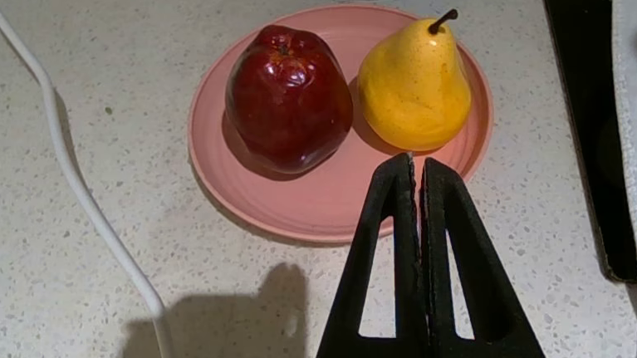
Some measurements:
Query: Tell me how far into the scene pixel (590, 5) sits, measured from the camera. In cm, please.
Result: approximately 41.2 cm
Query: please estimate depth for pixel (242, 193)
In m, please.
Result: approximately 0.336 m
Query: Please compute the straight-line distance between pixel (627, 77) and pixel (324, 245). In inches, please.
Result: approximately 9.5 in
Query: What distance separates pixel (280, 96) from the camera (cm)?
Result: approximately 28.6 cm
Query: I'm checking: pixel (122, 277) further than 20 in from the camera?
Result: no
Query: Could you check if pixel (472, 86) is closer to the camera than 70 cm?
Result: yes
